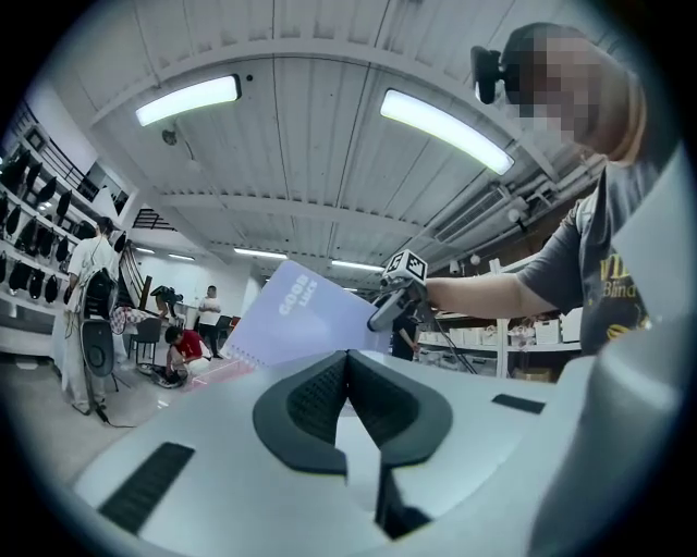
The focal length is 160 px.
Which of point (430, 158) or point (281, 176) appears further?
point (281, 176)

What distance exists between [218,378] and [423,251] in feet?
12.506

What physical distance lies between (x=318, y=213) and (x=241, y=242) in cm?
260.8

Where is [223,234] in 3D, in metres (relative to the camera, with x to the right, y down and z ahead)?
(-2.920, -0.957, 3.288)

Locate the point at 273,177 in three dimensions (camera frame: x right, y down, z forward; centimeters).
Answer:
(-95.0, -125.8, 183.9)

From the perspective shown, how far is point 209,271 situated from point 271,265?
199.8 centimetres

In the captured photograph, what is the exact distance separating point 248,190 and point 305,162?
1064 mm

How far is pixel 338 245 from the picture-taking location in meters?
3.552

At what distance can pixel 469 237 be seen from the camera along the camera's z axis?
85.74 inches

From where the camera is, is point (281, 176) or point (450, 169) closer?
point (450, 169)

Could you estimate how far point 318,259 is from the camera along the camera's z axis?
418.4 centimetres

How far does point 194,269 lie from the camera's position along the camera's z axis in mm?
3990

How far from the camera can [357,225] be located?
242.7cm

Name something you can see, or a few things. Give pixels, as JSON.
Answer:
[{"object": "notebook", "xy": [295, 321]}]

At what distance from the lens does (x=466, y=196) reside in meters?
1.775

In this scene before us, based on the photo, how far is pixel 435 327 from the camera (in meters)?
3.192

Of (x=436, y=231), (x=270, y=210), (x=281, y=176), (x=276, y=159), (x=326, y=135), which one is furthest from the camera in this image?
(x=436, y=231)

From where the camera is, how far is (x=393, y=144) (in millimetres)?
1337
